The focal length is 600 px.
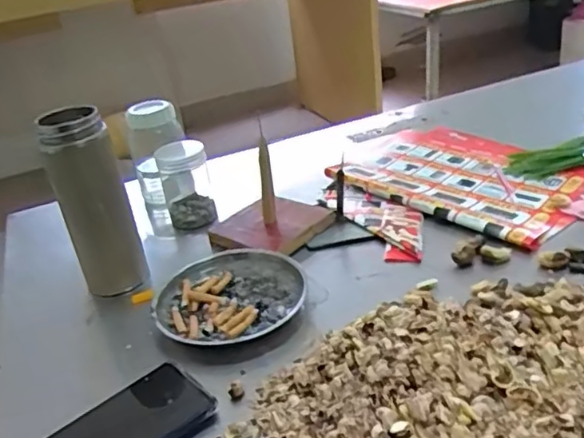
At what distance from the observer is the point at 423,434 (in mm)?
390

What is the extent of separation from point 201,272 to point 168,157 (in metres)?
0.18

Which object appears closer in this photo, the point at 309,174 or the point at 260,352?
the point at 260,352

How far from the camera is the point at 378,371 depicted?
1.418ft

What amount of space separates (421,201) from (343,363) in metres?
0.29

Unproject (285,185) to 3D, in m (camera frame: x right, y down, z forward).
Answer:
(-0.011, -0.055, 1.001)

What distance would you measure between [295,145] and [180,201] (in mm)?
255

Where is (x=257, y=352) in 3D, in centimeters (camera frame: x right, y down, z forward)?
(-3.0, 11.5, 52.0)

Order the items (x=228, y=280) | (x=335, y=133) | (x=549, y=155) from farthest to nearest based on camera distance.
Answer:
(x=335, y=133) → (x=549, y=155) → (x=228, y=280)

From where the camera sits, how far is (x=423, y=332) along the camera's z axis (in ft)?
1.52

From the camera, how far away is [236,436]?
43.4 cm

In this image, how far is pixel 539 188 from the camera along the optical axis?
0.71 m

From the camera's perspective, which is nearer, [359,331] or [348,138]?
[359,331]

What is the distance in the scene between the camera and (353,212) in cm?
71.0

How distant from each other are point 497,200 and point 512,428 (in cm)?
35.9

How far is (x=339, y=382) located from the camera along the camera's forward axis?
443 millimetres

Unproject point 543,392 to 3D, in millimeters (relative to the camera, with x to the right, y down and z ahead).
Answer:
(170, 117, 407)

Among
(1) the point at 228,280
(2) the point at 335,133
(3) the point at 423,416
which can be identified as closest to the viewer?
(3) the point at 423,416

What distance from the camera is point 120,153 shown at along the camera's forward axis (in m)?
0.83

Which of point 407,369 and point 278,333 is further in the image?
point 278,333

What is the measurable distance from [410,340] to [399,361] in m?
0.03

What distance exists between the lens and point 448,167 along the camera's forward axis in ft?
2.55

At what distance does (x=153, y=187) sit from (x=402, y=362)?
509mm
